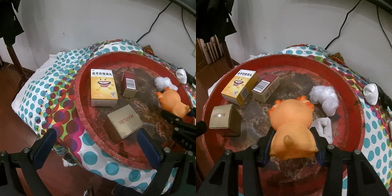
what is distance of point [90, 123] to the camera Roughly 17.7 cm.
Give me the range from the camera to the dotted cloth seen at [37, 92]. Roughly 33.6 cm.
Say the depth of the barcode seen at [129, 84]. Roughly 20.6 cm.
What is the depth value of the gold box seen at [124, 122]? Roughly 13.7 cm.
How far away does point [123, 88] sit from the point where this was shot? Roughly 21.6 cm.
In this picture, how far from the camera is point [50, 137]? Roughly 8.6 cm.
